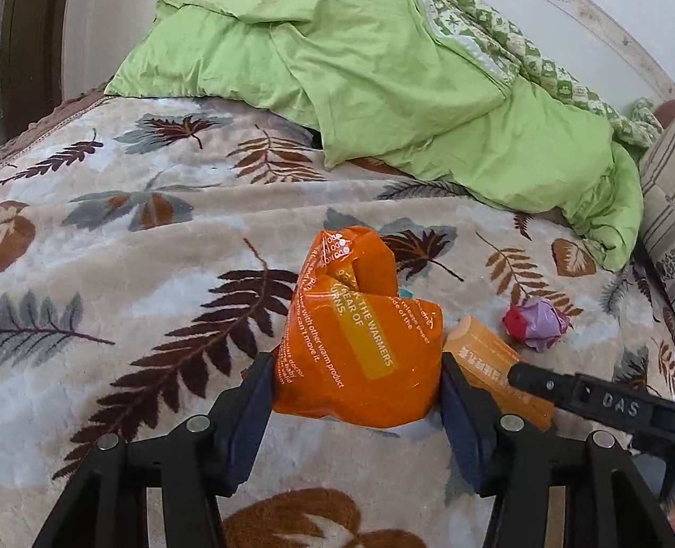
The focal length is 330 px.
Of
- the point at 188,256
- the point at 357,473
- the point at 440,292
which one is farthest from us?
the point at 440,292

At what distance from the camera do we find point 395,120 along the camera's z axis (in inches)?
16.14

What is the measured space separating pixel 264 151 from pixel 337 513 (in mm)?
390

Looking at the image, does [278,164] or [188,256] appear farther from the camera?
[278,164]

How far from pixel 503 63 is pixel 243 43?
44.4 cm

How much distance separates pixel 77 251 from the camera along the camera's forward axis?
20.1 cm

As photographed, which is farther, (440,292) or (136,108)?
(136,108)

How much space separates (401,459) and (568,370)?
21.0 cm

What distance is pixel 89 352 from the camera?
0.516 feet

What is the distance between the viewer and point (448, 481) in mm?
163

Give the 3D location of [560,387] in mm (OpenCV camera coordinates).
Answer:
(129, 67, 149)

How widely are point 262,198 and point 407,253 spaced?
0.15 m

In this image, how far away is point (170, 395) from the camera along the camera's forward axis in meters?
0.16

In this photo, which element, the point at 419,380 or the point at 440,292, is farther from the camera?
the point at 440,292

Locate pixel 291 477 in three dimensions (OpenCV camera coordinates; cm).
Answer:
(-2.6, 10.7, 14.8)

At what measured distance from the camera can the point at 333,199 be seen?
348 mm

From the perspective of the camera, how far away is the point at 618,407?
0.11 metres

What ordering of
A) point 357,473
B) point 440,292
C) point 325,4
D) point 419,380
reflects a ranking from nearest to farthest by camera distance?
point 419,380
point 357,473
point 440,292
point 325,4

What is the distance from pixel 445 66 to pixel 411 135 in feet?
0.48

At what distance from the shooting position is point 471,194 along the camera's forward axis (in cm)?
49.2

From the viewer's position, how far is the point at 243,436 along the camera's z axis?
0.07m

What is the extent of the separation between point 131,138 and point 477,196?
1.736 ft

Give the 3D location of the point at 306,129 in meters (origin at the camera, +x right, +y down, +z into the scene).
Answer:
(-0.048, -0.216, 0.455)
